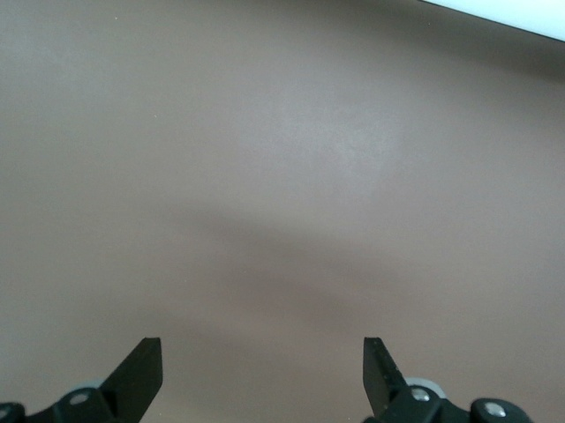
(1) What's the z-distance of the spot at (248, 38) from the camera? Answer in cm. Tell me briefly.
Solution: The spot at (248, 38) is at a depth of 54.3 cm.
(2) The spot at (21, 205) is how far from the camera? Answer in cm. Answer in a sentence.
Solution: In camera coordinates, the spot at (21, 205) has a depth of 60.7 cm.
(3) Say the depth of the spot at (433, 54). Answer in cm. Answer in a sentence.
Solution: From the lens, the spot at (433, 54) is about 52.0 cm away.
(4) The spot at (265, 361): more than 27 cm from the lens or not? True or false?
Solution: true
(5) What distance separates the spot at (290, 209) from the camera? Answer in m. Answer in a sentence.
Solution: The spot at (290, 209) appears at a camera distance of 0.565 m.
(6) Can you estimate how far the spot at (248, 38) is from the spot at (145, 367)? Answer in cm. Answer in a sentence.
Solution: The direct distance between the spot at (145, 367) and the spot at (248, 38) works out to 53.4 cm.
